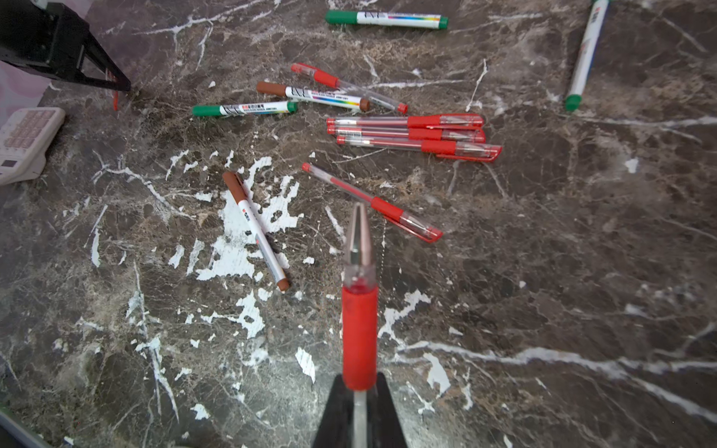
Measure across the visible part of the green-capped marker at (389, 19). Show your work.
Real size ~ 14.0 cm
Endpoints: (325, 16), (447, 22)
Size in pixels = sqrt((447 - 325)**2 + (22 - 16)**2) = 122 px
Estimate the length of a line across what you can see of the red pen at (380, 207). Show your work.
Real size ~ 14.7 cm
Endpoints: (302, 165), (438, 238)
Size in pixels = sqrt((438 - 302)**2 + (238 - 165)**2) = 154 px
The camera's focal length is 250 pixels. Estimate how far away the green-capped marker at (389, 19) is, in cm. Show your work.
Depth = focal length * real size / size in pixels = 250 * 14.0 / 122 = 28.7 cm
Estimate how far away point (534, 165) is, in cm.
20.7
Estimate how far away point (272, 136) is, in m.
0.29
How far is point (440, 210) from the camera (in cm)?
21.8
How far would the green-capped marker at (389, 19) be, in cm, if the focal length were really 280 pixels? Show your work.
Depth = focal length * real size / size in pixels = 280 * 14.0 / 122 = 32.1 cm
